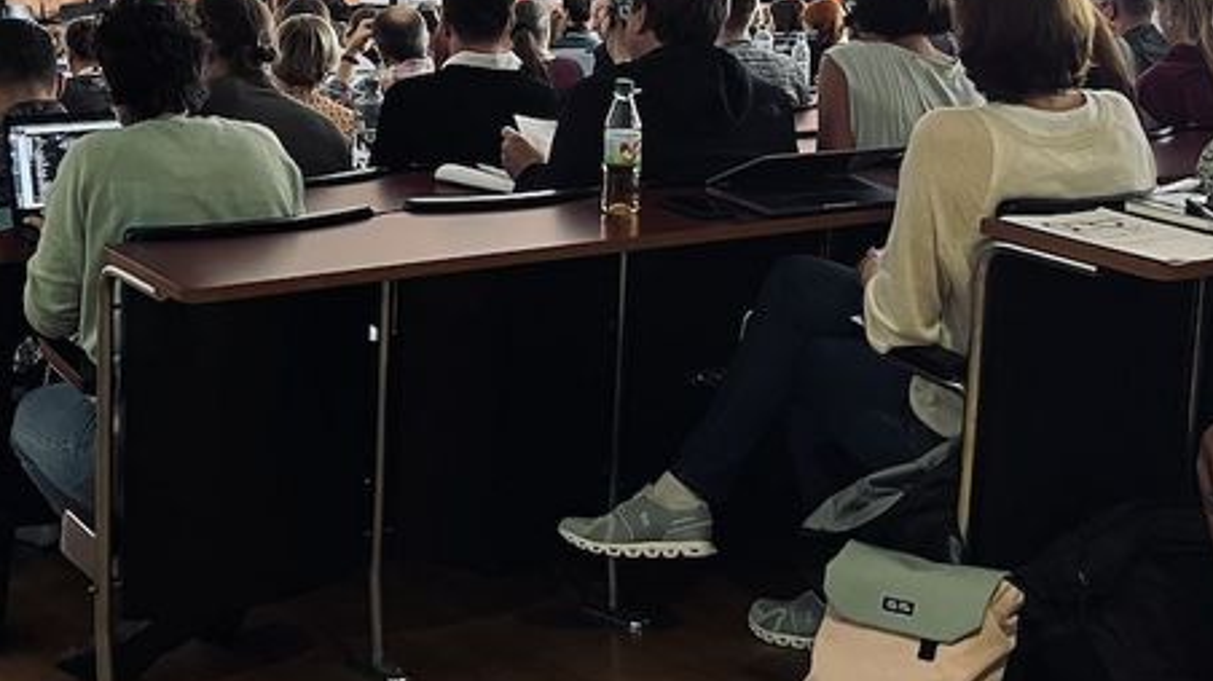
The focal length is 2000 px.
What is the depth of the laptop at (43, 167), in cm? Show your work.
Edges: (9, 127), (117, 127)
Actual size ~ 19.8 cm
Size in pixels = 117 - 9 = 108 px
Depth = focal length * actual size / size in pixels = 2000 * 19.8 / 108 = 366.7 cm
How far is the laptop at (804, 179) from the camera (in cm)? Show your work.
Edges: (705, 189), (897, 183)
Actual size ~ 35.4 cm
Size in pixels = sqrt((897 - 705)**2 + (189 - 183)**2) = 192 px
Depth = focal length * actual size / size in pixels = 2000 * 35.4 / 192 = 368.8 cm
